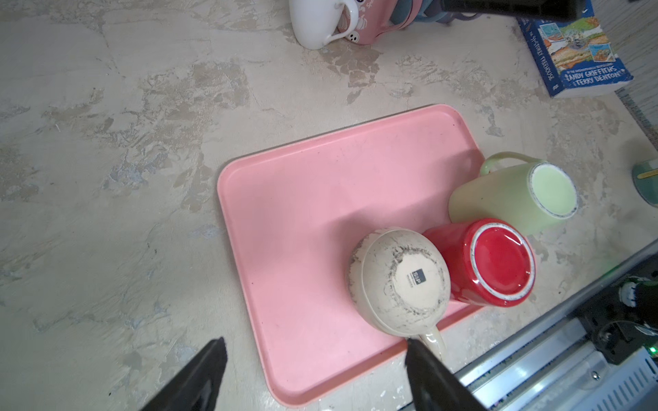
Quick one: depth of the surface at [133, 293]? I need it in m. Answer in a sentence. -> The camera sees the surface at [133, 293] at a depth of 0.253 m.
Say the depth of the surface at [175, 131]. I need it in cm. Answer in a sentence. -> Looking through the camera, the surface at [175, 131] is about 30.7 cm away.
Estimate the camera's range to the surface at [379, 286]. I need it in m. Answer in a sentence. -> The surface at [379, 286] is at a depth of 0.207 m.
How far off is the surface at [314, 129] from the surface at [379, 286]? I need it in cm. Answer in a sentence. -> Between the surface at [379, 286] and the surface at [314, 129], the distance is 22.1 cm.
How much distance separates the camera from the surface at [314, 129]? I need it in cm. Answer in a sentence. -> The surface at [314, 129] sits 33.7 cm from the camera.
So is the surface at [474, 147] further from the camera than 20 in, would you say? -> no
